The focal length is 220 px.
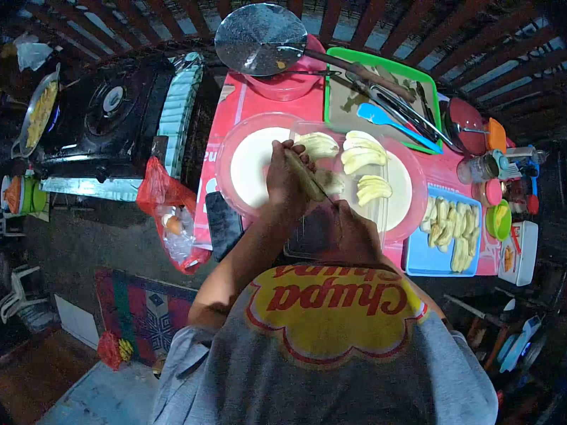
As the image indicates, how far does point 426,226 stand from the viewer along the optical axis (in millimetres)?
485

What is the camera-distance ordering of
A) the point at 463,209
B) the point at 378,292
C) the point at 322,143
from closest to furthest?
the point at 378,292 < the point at 322,143 < the point at 463,209

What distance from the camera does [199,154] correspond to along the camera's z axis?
674mm

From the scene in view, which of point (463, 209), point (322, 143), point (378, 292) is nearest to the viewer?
point (378, 292)

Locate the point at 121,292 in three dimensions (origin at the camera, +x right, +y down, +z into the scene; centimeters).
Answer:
(-125.8, 61.3, 126.4)

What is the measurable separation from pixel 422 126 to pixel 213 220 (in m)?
0.609

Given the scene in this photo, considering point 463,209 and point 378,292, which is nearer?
point 378,292

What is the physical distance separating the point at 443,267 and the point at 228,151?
2.183 ft

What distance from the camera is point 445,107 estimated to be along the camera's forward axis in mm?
477

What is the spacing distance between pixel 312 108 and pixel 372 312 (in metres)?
0.504

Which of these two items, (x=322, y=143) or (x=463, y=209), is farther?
(x=463, y=209)

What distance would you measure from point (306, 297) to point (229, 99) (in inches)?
20.41

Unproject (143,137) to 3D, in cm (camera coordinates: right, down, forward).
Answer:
(-36.0, -19.9, 45.3)

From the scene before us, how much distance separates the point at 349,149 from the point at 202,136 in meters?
0.520

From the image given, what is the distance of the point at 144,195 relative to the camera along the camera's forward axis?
1.678ft

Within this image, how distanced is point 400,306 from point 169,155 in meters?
0.606

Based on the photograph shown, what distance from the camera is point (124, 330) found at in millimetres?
1300

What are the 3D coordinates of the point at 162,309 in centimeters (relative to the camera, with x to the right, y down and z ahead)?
(-85.4, 67.9, 124.9)

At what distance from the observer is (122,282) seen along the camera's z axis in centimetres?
126.3

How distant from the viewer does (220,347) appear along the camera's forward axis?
0.558 ft

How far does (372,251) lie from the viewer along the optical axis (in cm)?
31.3

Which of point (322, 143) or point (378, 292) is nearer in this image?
point (378, 292)

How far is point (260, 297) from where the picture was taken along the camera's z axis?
0.737 feet
